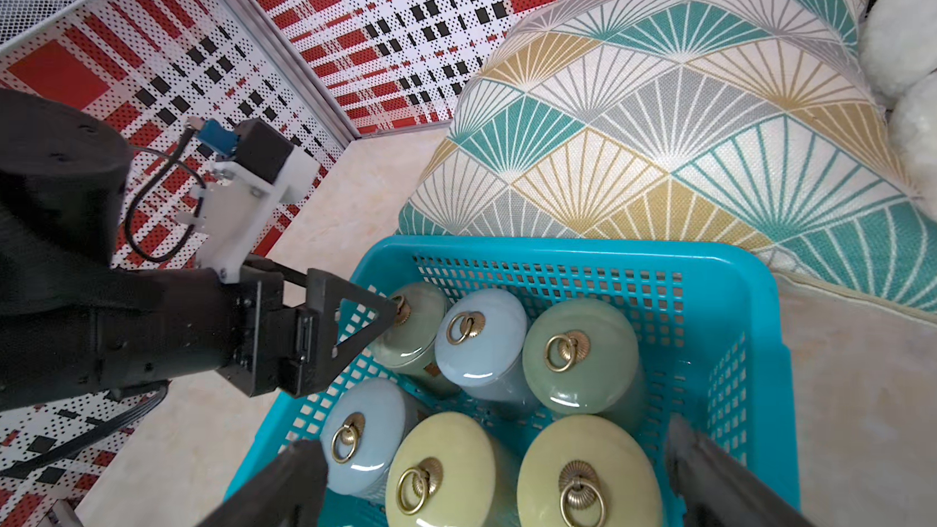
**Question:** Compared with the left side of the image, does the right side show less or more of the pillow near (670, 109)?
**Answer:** more

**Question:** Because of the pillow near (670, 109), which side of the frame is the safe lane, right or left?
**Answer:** left

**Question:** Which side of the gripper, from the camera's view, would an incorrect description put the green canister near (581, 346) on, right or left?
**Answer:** left

